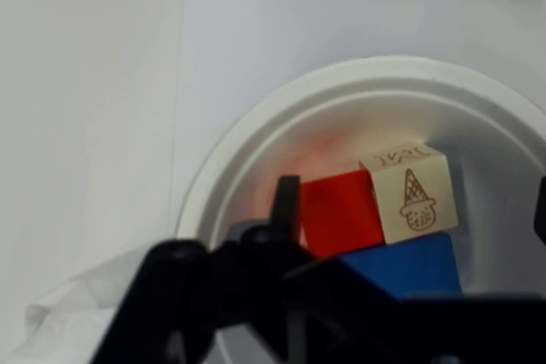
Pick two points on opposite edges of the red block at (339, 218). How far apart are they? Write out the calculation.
Physical size ≈ 3.1 cm
Edges: (330, 177), (347, 251)
Apparent size = √((347 − 330)² + (251 − 177)²) = 76 px
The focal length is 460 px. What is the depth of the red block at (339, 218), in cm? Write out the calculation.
Depth = focal length × physical size ÷ apparent size = 460 × 3.1 ÷ 76 = 18.8 cm
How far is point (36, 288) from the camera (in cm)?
22.2
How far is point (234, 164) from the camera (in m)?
0.17
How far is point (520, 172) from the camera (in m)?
0.18
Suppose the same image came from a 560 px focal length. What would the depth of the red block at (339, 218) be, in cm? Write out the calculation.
Depth = focal length × physical size ÷ apparent size = 560 × 3.1 ÷ 76 = 22.8 cm
